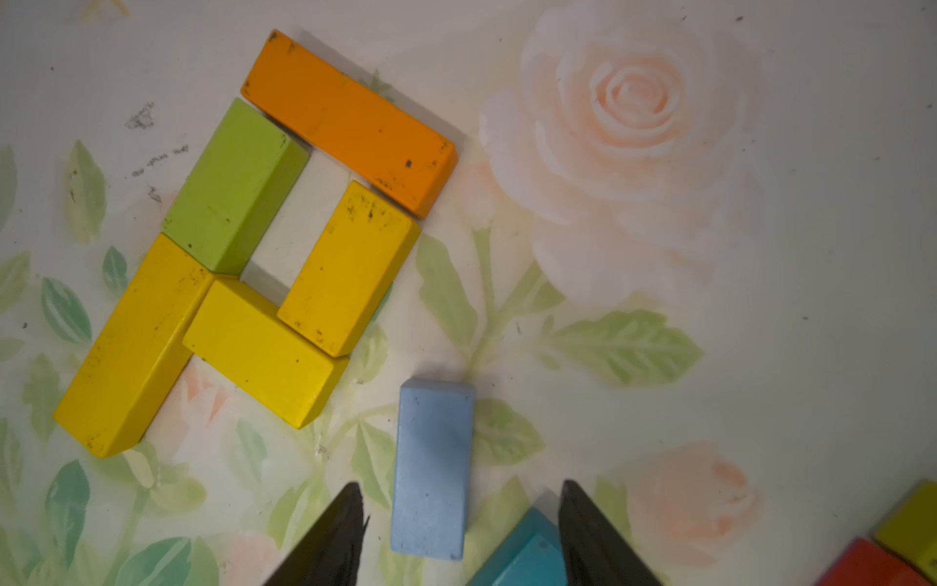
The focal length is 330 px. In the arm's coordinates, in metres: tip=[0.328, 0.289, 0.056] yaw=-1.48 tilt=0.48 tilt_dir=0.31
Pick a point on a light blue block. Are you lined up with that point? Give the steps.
Light blue block: at (437, 406)
Going straight down, the gripper lands at: (471, 447)
Offset right in the image ≈ -0.013 m
Offset up in the image ≈ 0.013 m
Image right, in the arm's axes = (cos(yaw), sin(yaw)) = (cos(-1.48), sin(-1.48)) = (0.091, -0.996)
Image up, in the arm's axes = (-sin(yaw), cos(yaw)) = (0.996, 0.091)
Move = offset right * image right + offset up * image up = -0.013 * (0.091, -0.996) + 0.013 * (0.996, 0.091) = (0.012, 0.014) m
Target = tip + move = (0.328, 0.289) + (0.012, 0.014) = (0.340, 0.303) m
Distance to move = sqrt(0.012^2 + 0.014^2) = 0.018 m
Lined up (within 0.02 m)? 0.018 < 0.02, so yes
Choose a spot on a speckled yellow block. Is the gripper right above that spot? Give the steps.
Speckled yellow block: at (138, 357)
Going straight down, the gripper lands at: (471, 447)
Offset right in the image ≈ -0.143 m
Offset up in the image ≈ 0.028 m
Image right, in the arm's axes = (cos(yaw), sin(yaw)) = (cos(-1.48), sin(-1.48)) = (0.091, -0.996)
Image up, in the arm's axes = (-sin(yaw), cos(yaw)) = (0.996, 0.091)
Move = offset right * image right + offset up * image up = -0.143 * (0.091, -0.996) + 0.028 * (0.996, 0.091) = (0.015, 0.145) m
Target = tip + move = (0.328, 0.289) + (0.015, 0.145) = (0.343, 0.434) m
Distance to move = sqrt(0.015^2 + 0.145^2) = 0.146 m
Lined up (within 0.02 m)? 0.146 >= 0.02, so no
